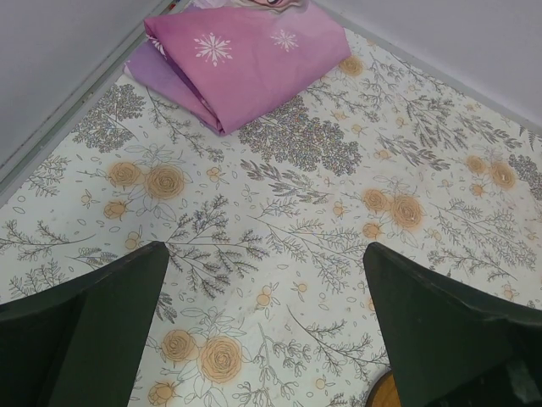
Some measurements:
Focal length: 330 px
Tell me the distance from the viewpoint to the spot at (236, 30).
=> That's 374 mm.
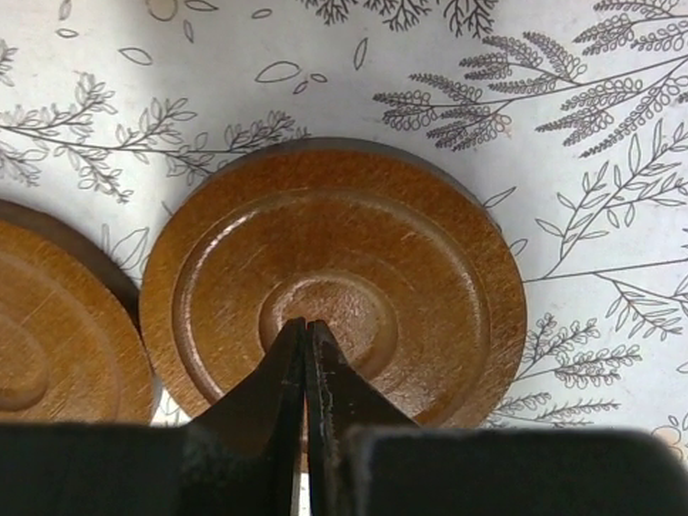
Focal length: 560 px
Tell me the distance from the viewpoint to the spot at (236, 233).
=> That's 147 mm.
